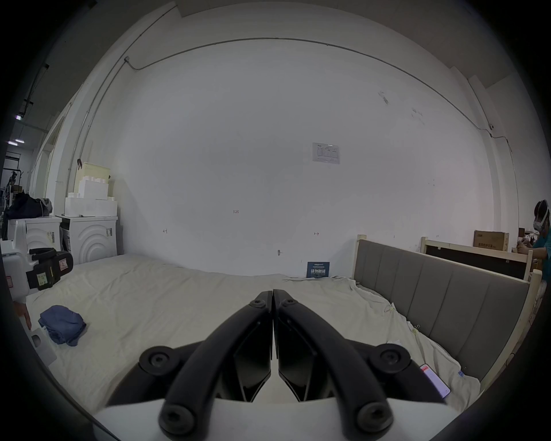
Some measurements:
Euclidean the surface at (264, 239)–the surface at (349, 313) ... 76.2 centimetres
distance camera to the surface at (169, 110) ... 116.5 centimetres
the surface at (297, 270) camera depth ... 119.1 centimetres
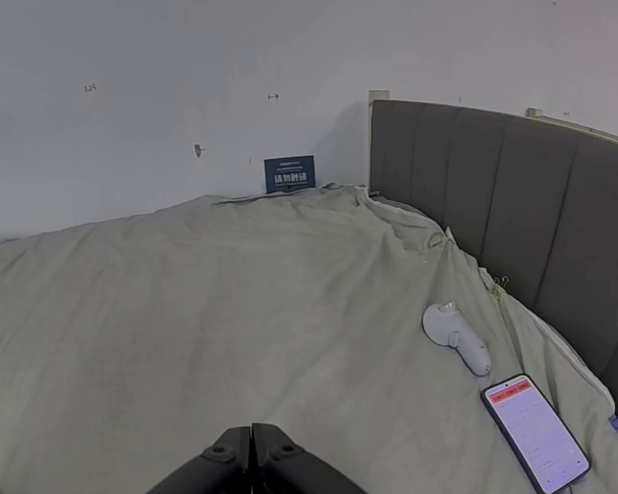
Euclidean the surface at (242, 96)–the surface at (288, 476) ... 116.3 centimetres
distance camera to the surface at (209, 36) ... 96.1 centimetres
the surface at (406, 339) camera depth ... 46.9 centimetres
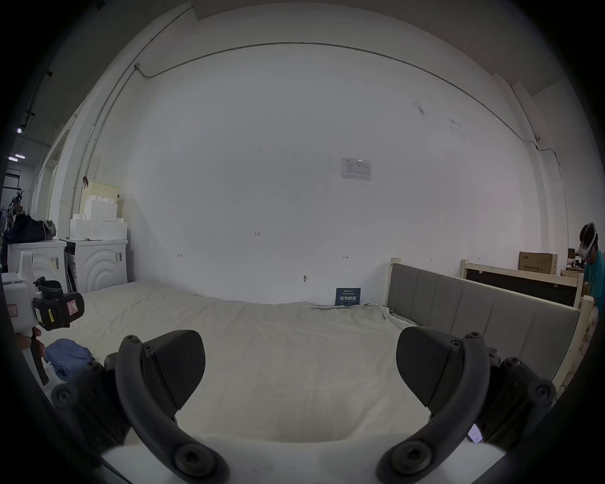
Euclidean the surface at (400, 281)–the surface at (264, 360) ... 84.9 centimetres
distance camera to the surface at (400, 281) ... 94.6 centimetres
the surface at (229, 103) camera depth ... 116.3 centimetres
